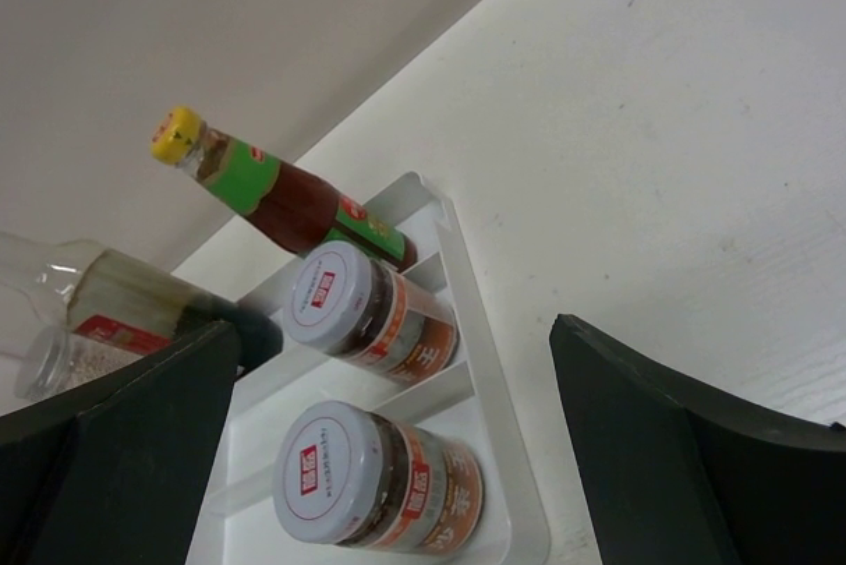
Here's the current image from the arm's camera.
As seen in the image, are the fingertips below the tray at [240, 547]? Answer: No.
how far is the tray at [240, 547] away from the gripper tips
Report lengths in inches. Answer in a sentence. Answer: The fingertips are 13.3 inches from the tray at [240, 547].
